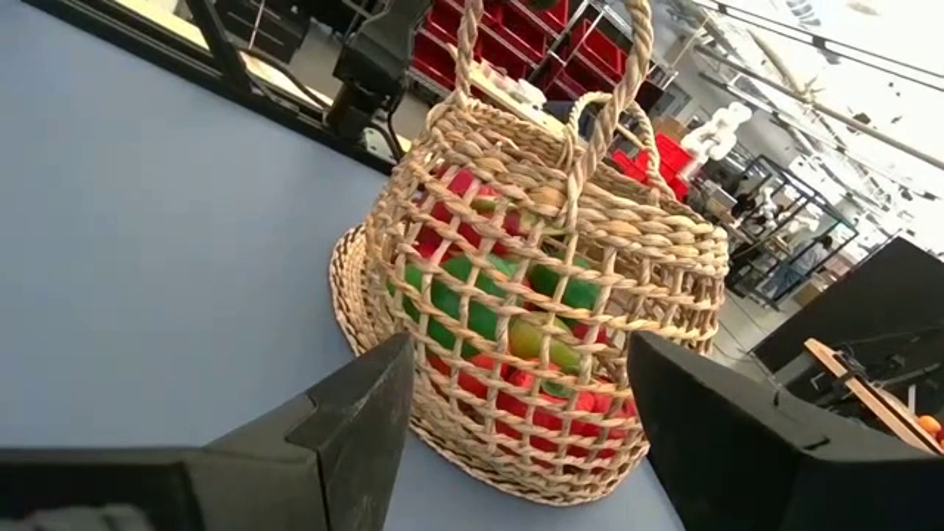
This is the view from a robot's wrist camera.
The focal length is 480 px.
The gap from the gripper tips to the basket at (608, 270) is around eighteen centimetres.
